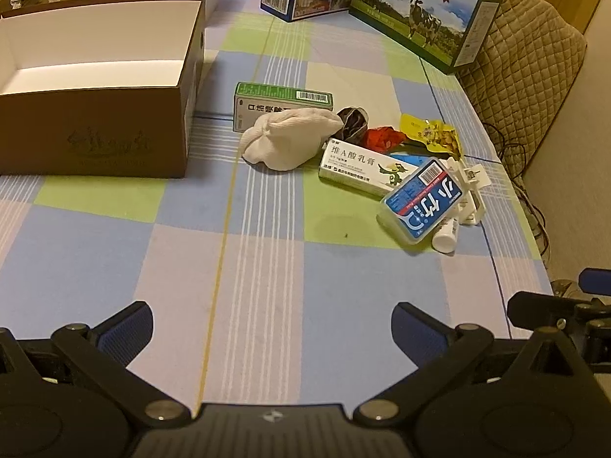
<question>Longest side of the white cloth at [283, 139] — how long? Roughly is fine.</question>
<answer>I'd put the white cloth at [283, 139] at 11 cm.</answer>
<question>Camera distance of the white cloth at [283, 139]? Roughly is fine.</question>
<answer>Estimated at 36 cm.</answer>
